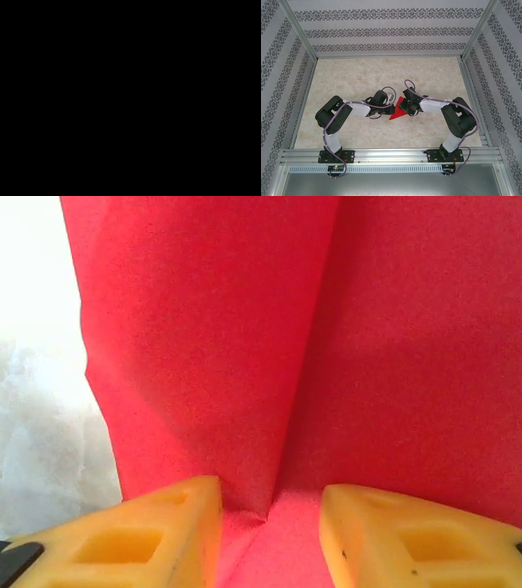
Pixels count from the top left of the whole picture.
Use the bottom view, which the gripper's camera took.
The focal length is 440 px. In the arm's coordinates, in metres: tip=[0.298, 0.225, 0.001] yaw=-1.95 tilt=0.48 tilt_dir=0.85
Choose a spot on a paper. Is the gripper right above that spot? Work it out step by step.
Paper: pixel (391, 280)
Where the gripper would land: (282, 496)
Error right in the picture ≈ 0.021 m
Error up in the picture ≈ 0.048 m
Picture right, in the arm's axes = (cos(yaw), sin(yaw)) = (cos(-1.95), sin(-1.95)) = (-0.370, -0.929)
Picture up, in the arm's axes = (-sin(yaw), cos(yaw)) = (0.929, -0.370)
Move = error right × picture right + error up × picture up = 0.021 × (-0.370, -0.929) + 0.048 × (0.929, -0.370) = (0.037, -0.037) m
Goal = tip + move = (0.298, 0.225) + (0.037, -0.037) = (0.335, 0.188) m
Length of the move = √(0.037² + (-0.037)²) = 0.052 m
Lined up (within 0.02 m)? 0.052 ≥ 0.02, so no
